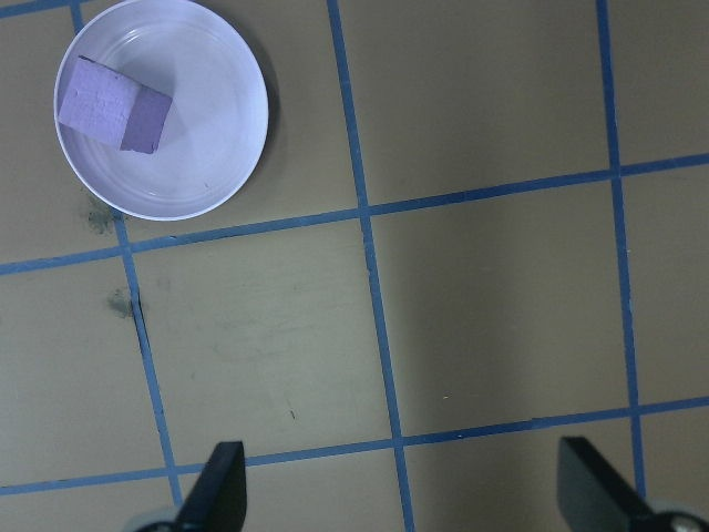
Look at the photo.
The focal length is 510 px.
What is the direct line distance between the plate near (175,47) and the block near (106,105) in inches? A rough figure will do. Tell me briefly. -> Approximately 4 inches.
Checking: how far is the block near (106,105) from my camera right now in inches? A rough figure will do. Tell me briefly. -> 17 inches.
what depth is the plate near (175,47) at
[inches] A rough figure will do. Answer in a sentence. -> I'd estimate 19 inches.
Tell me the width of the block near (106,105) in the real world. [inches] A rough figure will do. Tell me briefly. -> roughly 2 inches
